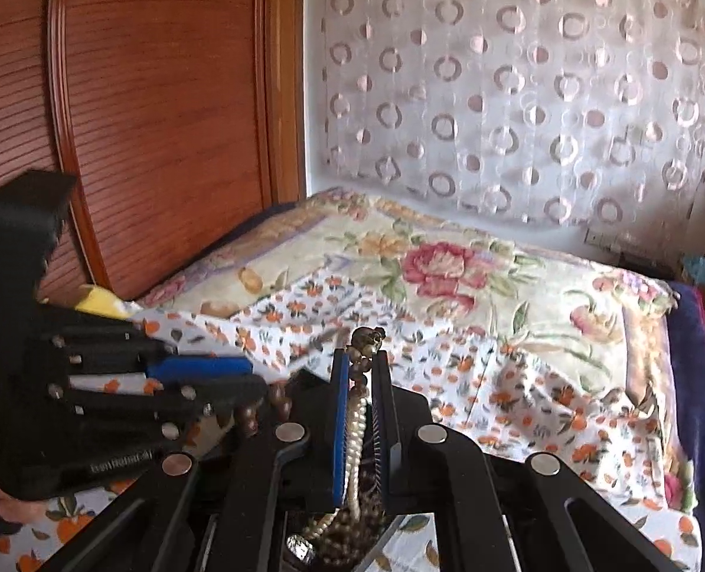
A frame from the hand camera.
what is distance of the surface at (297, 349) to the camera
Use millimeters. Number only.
676
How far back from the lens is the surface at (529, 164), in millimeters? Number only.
1620
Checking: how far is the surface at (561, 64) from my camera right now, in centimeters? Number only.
127.3
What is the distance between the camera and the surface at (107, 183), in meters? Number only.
0.730
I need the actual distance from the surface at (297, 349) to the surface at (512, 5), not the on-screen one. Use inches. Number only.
70.3
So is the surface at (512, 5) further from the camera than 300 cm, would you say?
no
